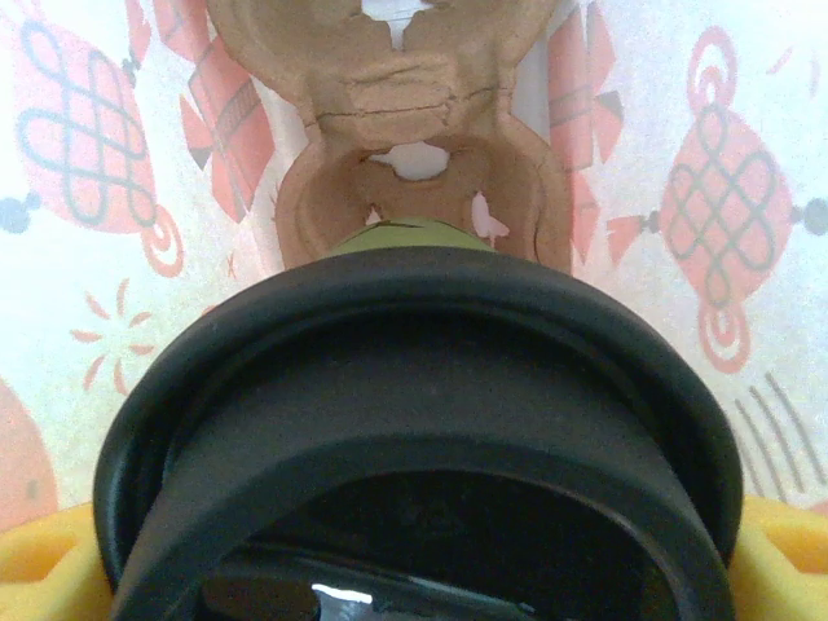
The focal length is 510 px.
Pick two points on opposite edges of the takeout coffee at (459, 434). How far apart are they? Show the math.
Actual size ≈ 8.0 cm
Edge pixels: (109, 434), (731, 434)
Size in pixels = 731 - 109 = 622 px
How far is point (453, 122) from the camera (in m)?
0.192
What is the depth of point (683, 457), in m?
0.071
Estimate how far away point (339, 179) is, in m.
0.204
